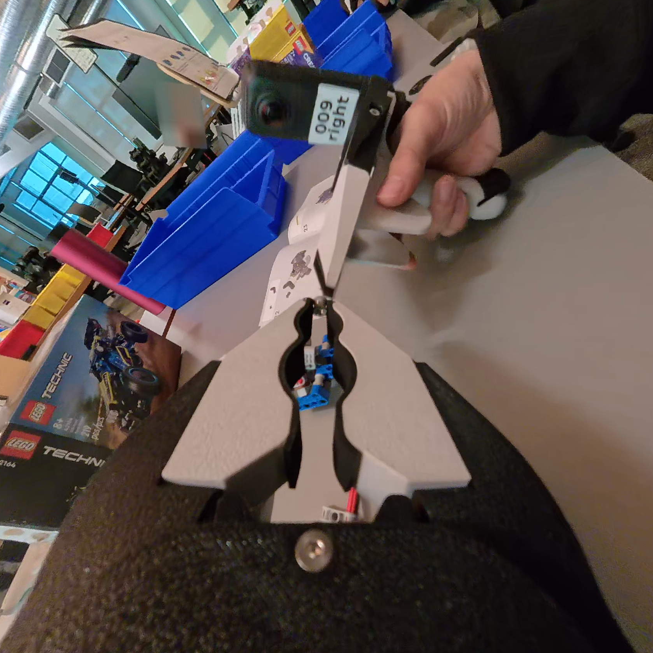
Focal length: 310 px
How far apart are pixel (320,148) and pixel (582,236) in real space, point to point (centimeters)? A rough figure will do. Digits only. 49
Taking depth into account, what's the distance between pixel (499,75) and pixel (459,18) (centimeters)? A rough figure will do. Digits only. 92
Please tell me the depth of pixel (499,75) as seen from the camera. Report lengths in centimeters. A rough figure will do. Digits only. 20
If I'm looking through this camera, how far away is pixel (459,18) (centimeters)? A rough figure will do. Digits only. 83
